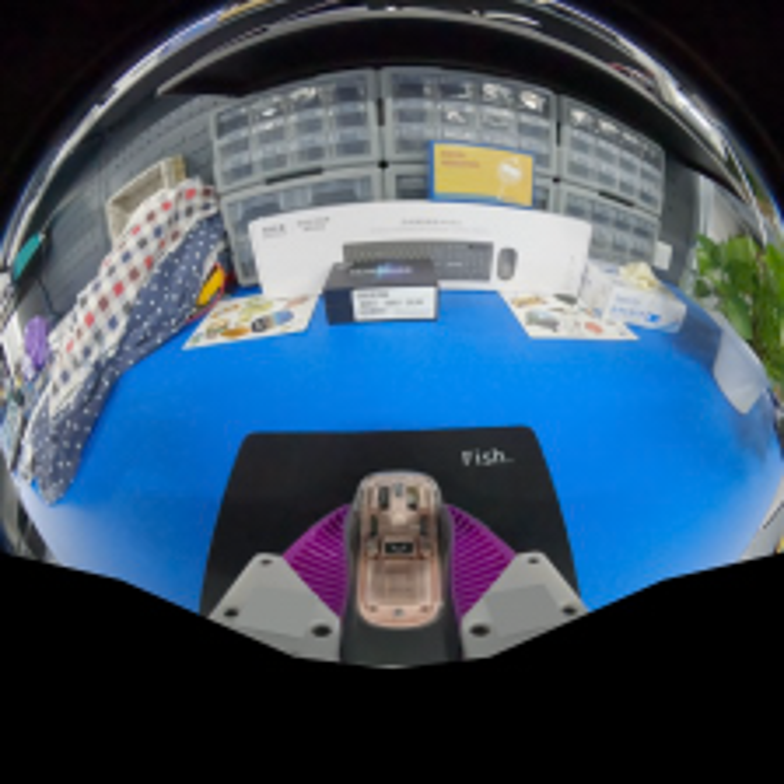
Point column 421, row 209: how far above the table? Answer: Its height is 13.3cm.
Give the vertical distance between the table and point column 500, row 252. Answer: It's 6.9cm up.
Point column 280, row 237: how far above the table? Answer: It's 11.1cm up.
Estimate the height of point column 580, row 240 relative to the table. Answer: Its height is 10.7cm.
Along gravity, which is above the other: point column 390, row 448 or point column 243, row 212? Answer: Point column 243, row 212 is higher.
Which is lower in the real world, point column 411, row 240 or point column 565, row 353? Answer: Point column 565, row 353 is lower.
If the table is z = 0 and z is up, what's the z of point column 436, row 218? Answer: Its height is 11.8cm.
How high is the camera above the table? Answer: The camera is at 20.6cm.
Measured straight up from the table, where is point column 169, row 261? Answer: It's 12.7cm up.
